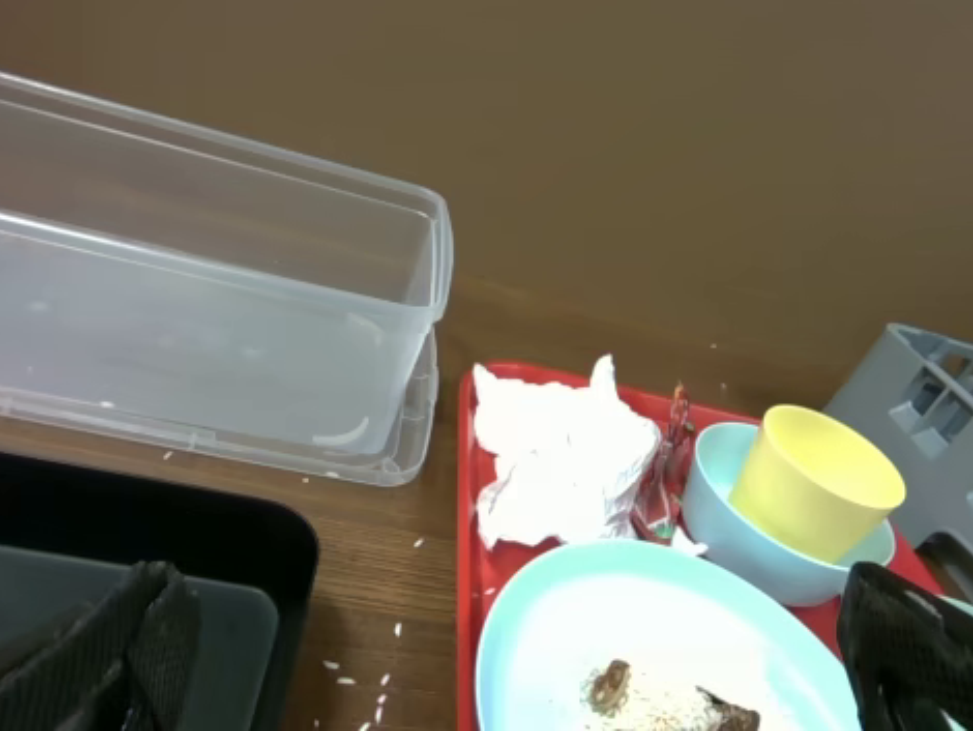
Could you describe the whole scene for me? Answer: A wooden table holds what looks like the remains of a meal, with a plate of leftover food, crumpled white tissue and stacked dishes on a tray. A clear container and a black bin stand to the left, and a grey basket-like object is at the right. A few white grains are scattered on the table, and dark gripper fingers show at the lower edges.
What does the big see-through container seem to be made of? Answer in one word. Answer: Plastic
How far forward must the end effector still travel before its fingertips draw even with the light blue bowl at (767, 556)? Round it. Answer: About 0.19 m along the axis.
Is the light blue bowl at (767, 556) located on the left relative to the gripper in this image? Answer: No.
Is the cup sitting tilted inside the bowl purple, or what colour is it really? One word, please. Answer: Yellow
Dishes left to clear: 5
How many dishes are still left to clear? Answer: 5 dishes
